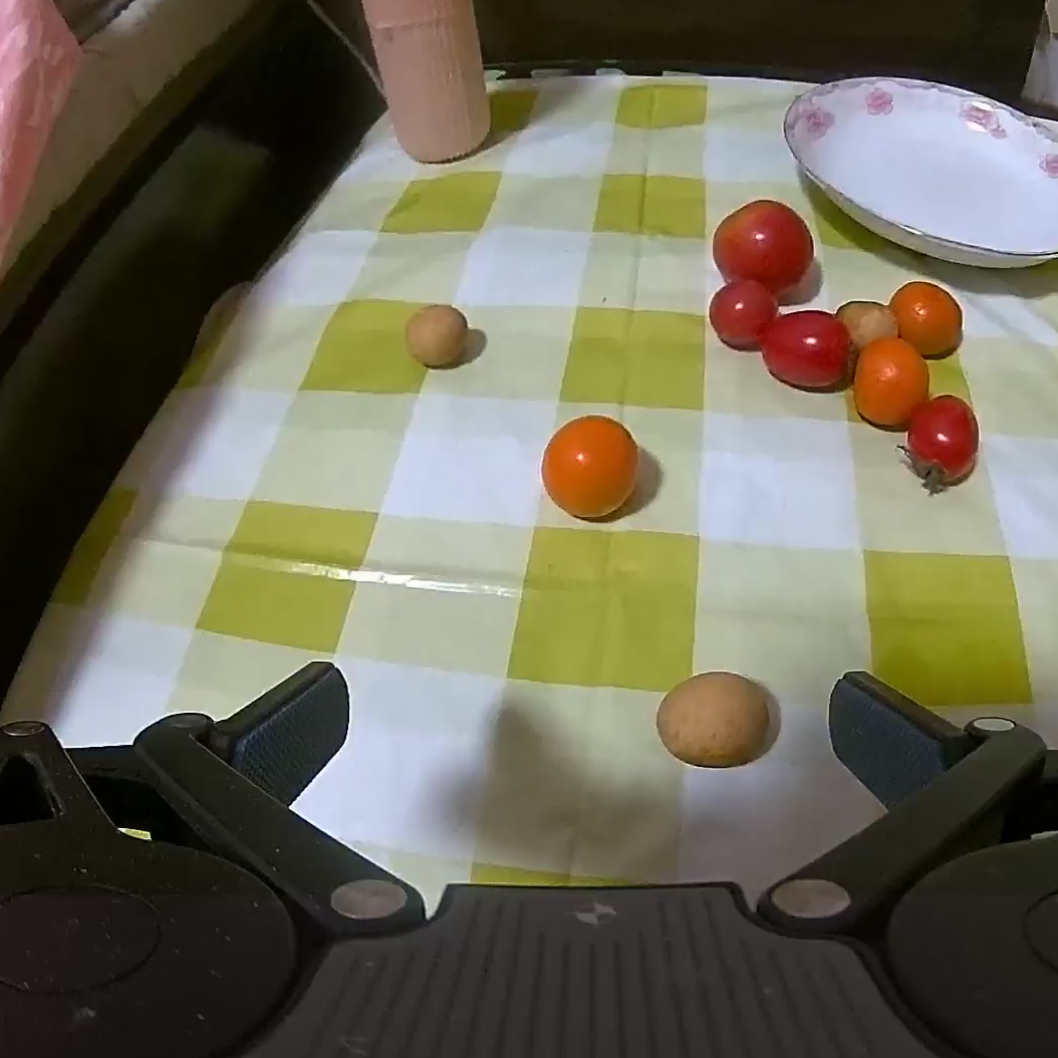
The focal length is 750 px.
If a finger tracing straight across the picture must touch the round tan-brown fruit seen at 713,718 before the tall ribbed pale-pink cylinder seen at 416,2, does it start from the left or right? Right.
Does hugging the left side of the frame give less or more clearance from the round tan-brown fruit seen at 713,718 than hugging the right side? More.
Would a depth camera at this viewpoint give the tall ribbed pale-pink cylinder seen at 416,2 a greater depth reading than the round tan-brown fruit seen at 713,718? Yes.
